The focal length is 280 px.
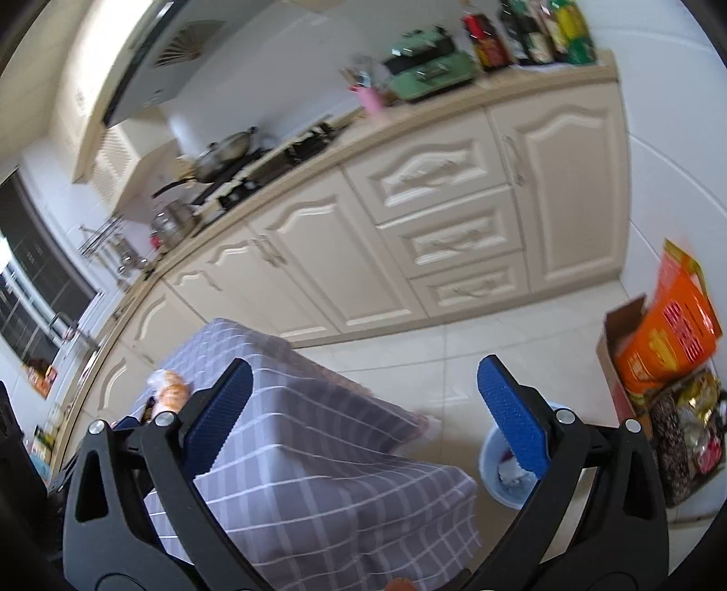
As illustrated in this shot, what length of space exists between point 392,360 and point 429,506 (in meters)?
0.889

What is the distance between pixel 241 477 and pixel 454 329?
99.4 cm

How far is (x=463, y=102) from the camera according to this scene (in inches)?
20.69

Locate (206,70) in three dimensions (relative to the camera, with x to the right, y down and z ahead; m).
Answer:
(-0.810, -1.074, 0.953)

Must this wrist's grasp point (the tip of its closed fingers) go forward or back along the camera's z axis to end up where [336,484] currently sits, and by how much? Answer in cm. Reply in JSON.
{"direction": "forward", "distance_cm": 8.1}

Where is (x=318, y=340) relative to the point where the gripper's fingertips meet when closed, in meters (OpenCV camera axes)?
(-0.232, 0.255, 1.213)

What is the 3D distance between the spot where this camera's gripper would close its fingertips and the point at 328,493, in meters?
0.173

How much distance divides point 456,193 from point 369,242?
308mm

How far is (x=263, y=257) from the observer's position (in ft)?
3.265

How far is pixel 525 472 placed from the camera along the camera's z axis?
535mm

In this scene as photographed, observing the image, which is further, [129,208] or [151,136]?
[129,208]

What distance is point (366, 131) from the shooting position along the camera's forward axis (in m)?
0.681

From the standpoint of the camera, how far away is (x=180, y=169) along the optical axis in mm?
1361

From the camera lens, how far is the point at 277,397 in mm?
275

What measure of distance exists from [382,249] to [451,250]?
214mm

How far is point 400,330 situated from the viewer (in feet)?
3.872

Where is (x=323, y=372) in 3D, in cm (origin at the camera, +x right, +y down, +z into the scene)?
(-8.9, 19.5, 57.1)

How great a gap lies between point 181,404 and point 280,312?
0.937 metres

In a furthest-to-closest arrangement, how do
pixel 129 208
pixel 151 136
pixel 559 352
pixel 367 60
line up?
pixel 129 208, pixel 151 136, pixel 367 60, pixel 559 352

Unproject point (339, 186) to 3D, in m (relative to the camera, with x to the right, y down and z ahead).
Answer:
(-0.072, -0.261, 0.749)

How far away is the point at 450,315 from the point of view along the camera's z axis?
105.1cm

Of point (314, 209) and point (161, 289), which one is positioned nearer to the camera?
point (314, 209)

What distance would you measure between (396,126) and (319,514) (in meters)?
0.723

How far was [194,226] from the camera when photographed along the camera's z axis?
5.019 ft

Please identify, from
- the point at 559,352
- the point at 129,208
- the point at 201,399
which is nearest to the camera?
the point at 201,399

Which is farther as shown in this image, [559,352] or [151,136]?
[151,136]

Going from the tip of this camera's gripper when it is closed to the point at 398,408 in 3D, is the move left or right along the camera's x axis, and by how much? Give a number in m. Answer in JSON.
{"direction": "right", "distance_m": 0.050}
